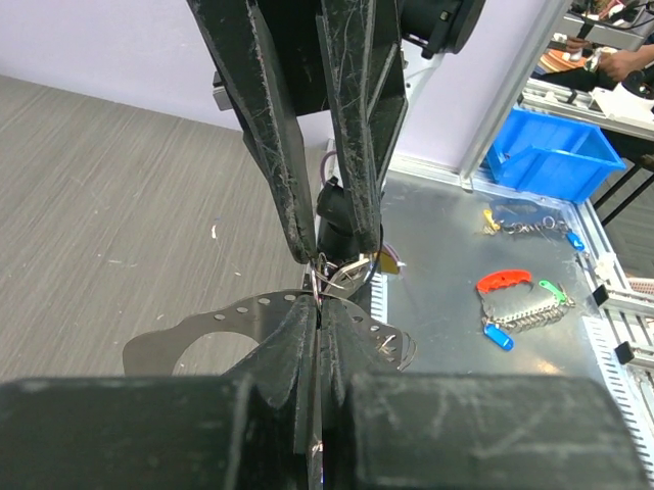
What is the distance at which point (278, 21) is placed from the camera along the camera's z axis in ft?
0.507

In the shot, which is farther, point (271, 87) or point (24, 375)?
point (24, 375)

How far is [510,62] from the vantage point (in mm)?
774

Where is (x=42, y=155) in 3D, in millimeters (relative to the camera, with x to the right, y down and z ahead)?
(-473, -149, 725)

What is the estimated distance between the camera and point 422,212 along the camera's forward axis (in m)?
0.830

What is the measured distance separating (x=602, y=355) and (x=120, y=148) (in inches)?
34.31

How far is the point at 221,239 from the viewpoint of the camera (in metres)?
0.684

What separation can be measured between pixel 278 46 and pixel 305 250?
0.271 ft

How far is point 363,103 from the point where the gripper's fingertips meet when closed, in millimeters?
65

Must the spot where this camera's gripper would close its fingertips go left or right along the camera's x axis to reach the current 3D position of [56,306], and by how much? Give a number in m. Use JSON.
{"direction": "left", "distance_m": 0.337}

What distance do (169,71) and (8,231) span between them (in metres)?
0.412

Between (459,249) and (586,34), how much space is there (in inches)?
18.74

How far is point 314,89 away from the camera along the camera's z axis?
17.6 centimetres

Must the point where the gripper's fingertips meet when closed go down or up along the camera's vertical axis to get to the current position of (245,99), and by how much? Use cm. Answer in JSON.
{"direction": "up", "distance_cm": 6.1}

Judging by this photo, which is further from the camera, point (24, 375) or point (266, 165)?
point (24, 375)

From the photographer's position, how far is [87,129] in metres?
0.794

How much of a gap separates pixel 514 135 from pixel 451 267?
16.91 inches

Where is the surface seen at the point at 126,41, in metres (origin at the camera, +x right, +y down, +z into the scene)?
(-0.369, -0.374, 0.803)

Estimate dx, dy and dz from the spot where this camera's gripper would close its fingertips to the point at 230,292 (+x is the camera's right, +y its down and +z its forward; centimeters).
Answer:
(-13.2, 4.8, 47.2)

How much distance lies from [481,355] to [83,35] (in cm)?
88.2

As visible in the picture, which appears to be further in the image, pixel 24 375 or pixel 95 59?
pixel 95 59

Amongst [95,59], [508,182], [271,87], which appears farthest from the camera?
[508,182]

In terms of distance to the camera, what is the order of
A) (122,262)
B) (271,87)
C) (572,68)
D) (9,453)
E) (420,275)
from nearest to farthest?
(9,453)
(271,87)
(122,262)
(420,275)
(572,68)

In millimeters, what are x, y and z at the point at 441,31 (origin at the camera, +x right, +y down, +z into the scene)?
(120, -223, 459)

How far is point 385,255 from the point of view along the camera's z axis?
728 mm

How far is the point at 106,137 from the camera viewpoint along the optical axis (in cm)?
79.1

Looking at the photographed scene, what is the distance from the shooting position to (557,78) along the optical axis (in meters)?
1.339
